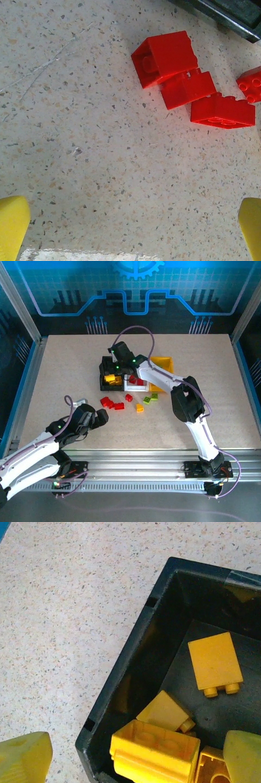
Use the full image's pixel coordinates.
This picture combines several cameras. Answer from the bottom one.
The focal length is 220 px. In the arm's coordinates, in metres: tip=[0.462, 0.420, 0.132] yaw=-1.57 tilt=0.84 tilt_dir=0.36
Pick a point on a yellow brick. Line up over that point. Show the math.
Yellow brick: at (152, 757)
Where the gripper would land: (163, 739)
Gap right in the image ≈ -0.004 m
Gap up in the image ≈ -0.010 m
Image right, in the arm's axes = (cos(yaw), sin(yaw)) = (cos(-1.57), sin(-1.57)) = (0.001, -1.000)
Image up, in the arm's axes = (-sin(yaw), cos(yaw)) = (1.000, 0.001)
Move = gap right × image right + gap up × image up = -0.004 × (0.001, -1.000) + (-0.010) × (1.000, 0.001) = (-0.010, 0.004) m
New position = tip + move = (0.462, 0.420) + (-0.010, 0.004) = (0.452, 0.424) m
Distance to move = √((-0.010)² + 0.004²) = 0.011 m
Lined up before the move (within 0.02 m)? 0.011 < 0.02, so yes
